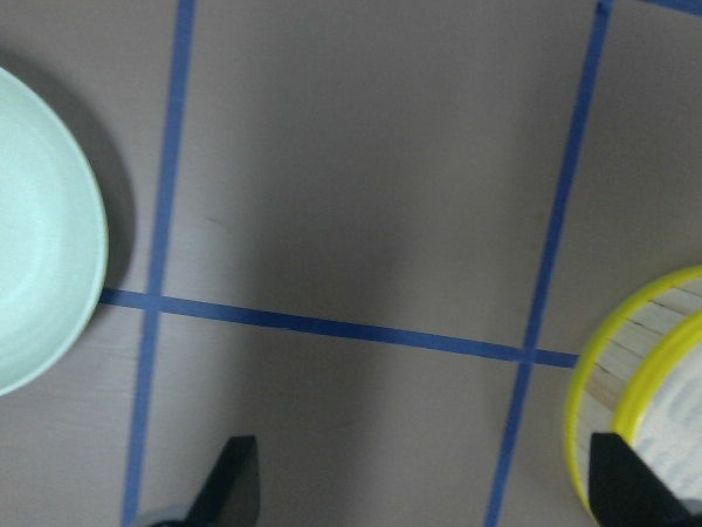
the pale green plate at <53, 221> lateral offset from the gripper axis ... left by 0.200 metres
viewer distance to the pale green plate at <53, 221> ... 0.313 metres
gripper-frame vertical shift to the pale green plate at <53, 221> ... up by 0.059 metres
